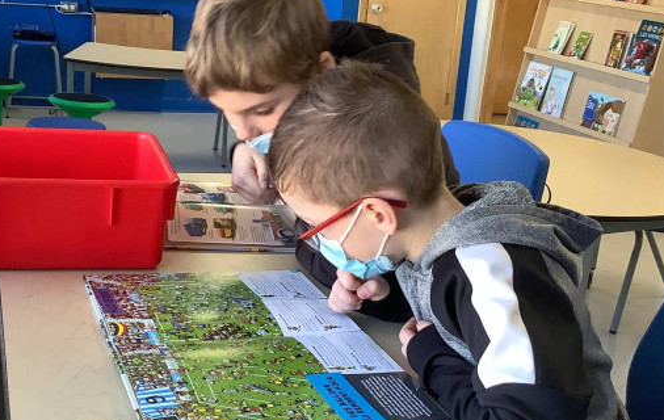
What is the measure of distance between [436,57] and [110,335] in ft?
18.8

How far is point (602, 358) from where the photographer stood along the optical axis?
3.47 feet

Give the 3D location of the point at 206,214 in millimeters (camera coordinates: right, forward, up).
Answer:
(-220, 1562, -8)

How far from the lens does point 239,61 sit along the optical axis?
131cm

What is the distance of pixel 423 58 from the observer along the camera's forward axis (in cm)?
650

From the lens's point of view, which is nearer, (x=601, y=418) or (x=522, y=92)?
(x=601, y=418)

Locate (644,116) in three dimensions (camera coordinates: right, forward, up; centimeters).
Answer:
(162, 465, 49)

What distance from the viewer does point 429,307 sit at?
105cm

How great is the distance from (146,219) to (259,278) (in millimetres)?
187

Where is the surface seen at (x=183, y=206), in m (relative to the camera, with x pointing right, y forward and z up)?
(-0.27, 1.59, 0.01)

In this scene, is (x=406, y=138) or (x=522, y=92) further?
(x=522, y=92)

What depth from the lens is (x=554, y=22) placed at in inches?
214

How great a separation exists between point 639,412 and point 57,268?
92 cm

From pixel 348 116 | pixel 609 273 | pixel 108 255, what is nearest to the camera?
pixel 348 116

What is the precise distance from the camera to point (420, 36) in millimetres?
6454

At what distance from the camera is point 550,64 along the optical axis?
5435 millimetres

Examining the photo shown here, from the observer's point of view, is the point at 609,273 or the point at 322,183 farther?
the point at 609,273

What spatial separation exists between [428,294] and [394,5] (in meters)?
5.50

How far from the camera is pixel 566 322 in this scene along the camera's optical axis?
918mm

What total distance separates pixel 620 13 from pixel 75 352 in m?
4.56

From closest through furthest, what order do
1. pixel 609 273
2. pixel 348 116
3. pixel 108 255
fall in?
pixel 348 116 < pixel 108 255 < pixel 609 273

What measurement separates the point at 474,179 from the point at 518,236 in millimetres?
1209

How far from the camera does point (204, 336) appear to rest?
107 cm
